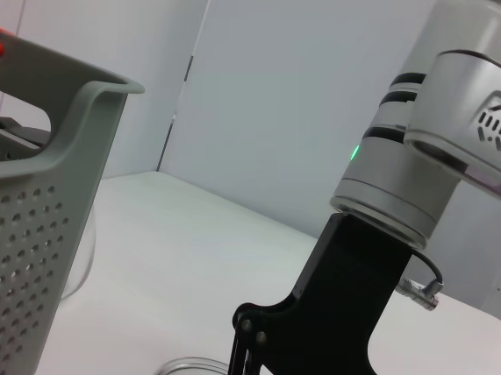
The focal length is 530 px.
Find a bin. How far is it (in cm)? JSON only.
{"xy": [18, 189], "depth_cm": 22.0}
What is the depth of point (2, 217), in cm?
21.8
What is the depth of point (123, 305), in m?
0.443
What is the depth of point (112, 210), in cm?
65.3
